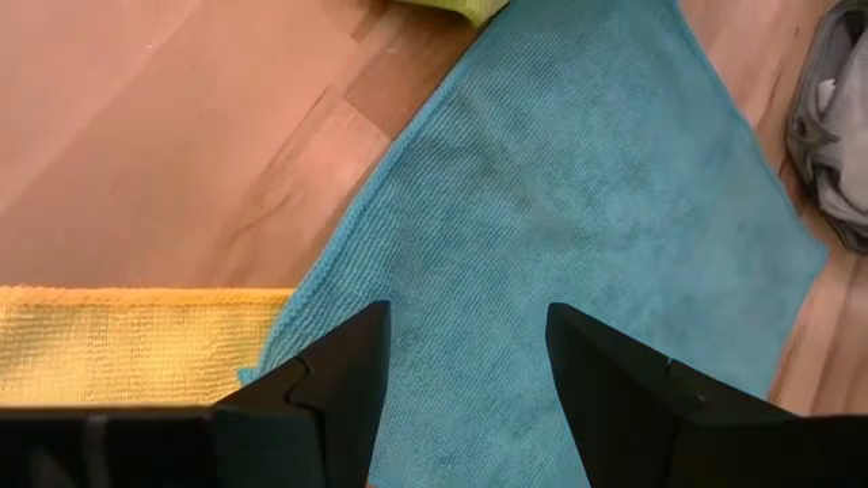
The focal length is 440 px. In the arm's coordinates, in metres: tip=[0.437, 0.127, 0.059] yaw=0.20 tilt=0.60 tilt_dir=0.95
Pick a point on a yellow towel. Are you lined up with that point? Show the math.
Yellow towel: pixel (101, 346)
Spot straight below the gripper: (382, 304)
Offset right in the picture ≈ -0.090 m
Offset up in the picture ≈ -0.009 m
Picture right, in the arm's axes = (cos(yaw), sin(yaw)) = (cos(0.20), sin(0.20)) = (0.980, 0.199)
Picture up, in the arm's axes = (-sin(yaw), cos(yaw)) = (-0.199, 0.980)
Move = offset right * picture right + offset up * picture up = -0.090 * (0.980, 0.199) + (-0.009) * (-0.199, 0.980) = (-0.086, -0.027) m
Goal = tip + move = (0.437, 0.127) + (-0.086, -0.027) = (0.351, 0.100) m
Distance to move = sqrt((-0.086)^2 + (-0.027)^2) = 0.090 m
Lined up (within 0.02 m)? 0.090 >= 0.02, so no
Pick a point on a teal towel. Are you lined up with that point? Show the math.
Teal towel: pixel (574, 187)
Spot straight below the gripper: (382, 304)
Offset right in the picture ≈ 0.100 m
Offset up in the picture ≈ 0.053 m
Picture right, in the arm's axes = (cos(yaw), sin(yaw)) = (cos(0.20), sin(0.20)) = (0.980, 0.199)
Picture up, in the arm's axes = (-sin(yaw), cos(yaw)) = (-0.199, 0.980)
Move = offset right * picture right + offset up * picture up = 0.100 * (0.980, 0.199) + 0.053 * (-0.199, 0.980) = (0.087, 0.072) m
Goal = tip + move = (0.437, 0.127) + (0.087, 0.072) = (0.524, 0.199) m
Distance to move = sqrt(0.087^2 + 0.072^2) = 0.113 m
Lined up (within 0.02 m)? 0.113 >= 0.02, so no
